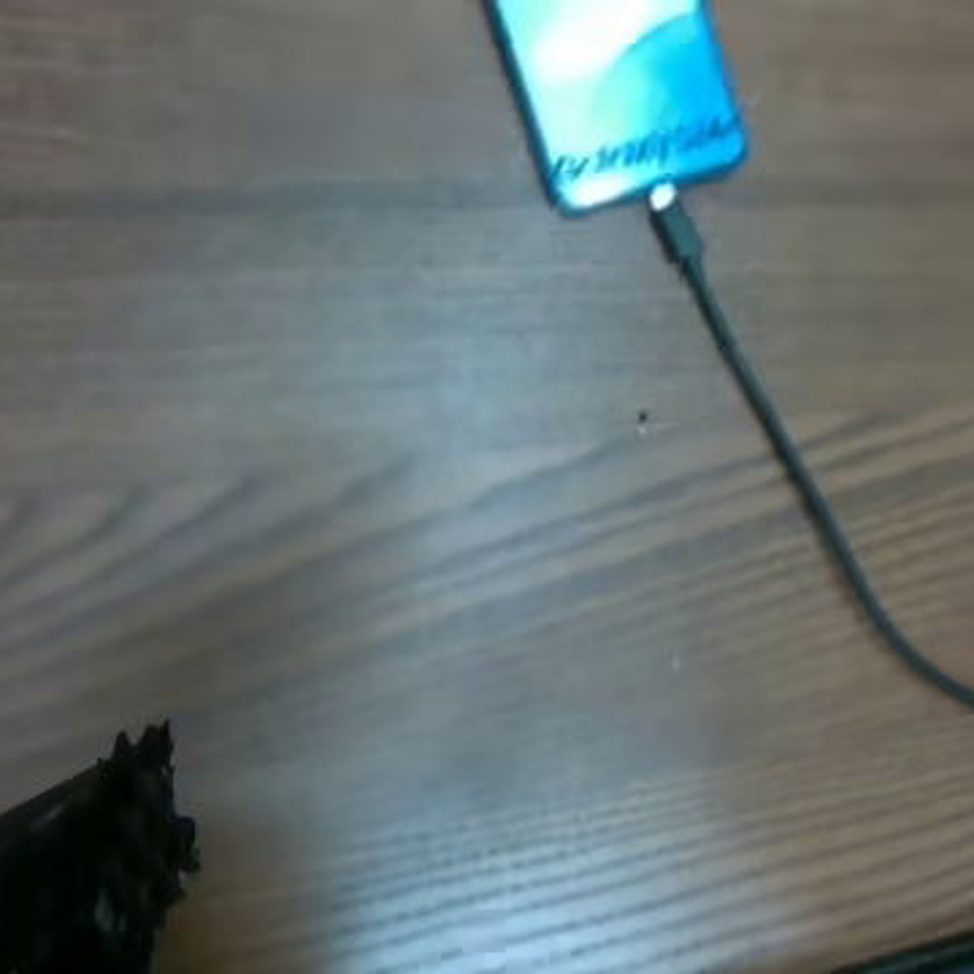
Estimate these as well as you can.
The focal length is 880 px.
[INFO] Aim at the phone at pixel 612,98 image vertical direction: up
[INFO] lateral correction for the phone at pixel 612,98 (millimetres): 6 to the right
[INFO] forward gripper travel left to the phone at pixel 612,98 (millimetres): 260
